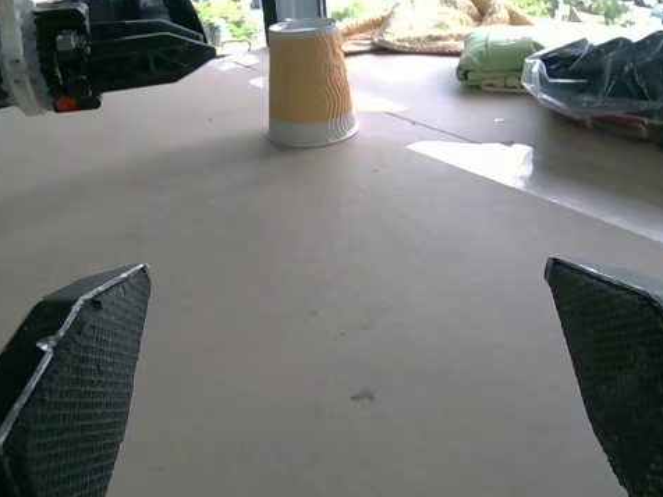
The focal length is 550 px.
Find out if the point at x=165, y=138 is farther than 200 mm from the camera Answer: yep
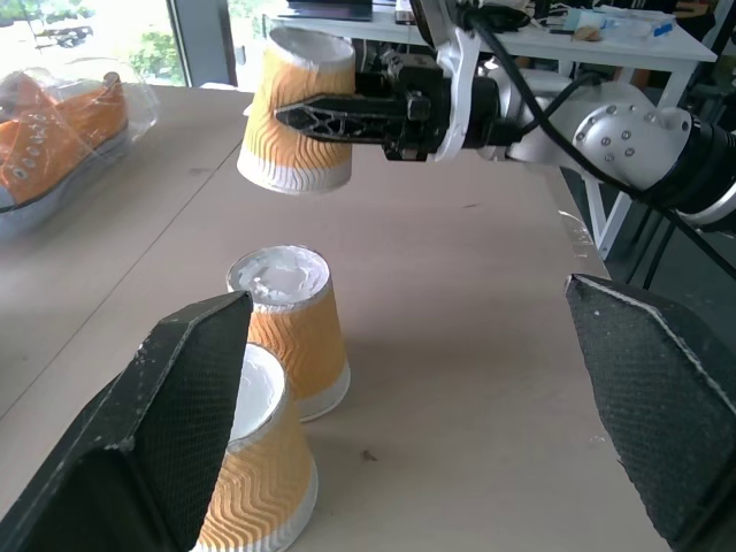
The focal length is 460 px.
Find out if the point at x=703, y=462 is farther than 41 mm from the camera Answer: yep
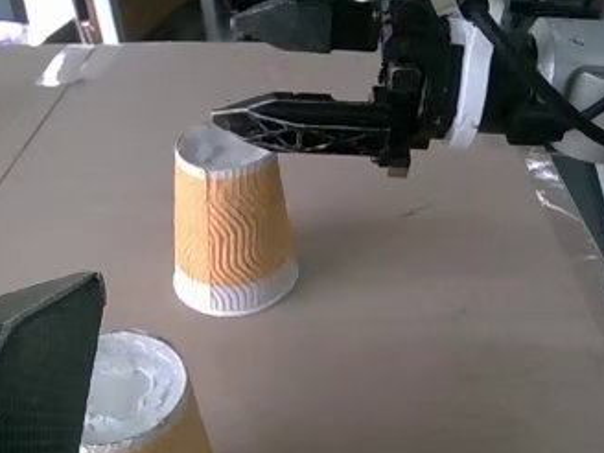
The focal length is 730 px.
Find out if the point at x=422, y=69 is farther than 200 mm from the camera Answer: yep
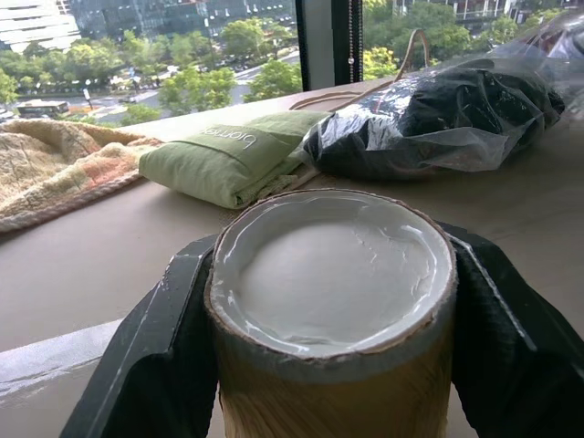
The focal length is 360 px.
Find out if the point at x=179, y=286 is farther than 90 mm from the camera Answer: nope
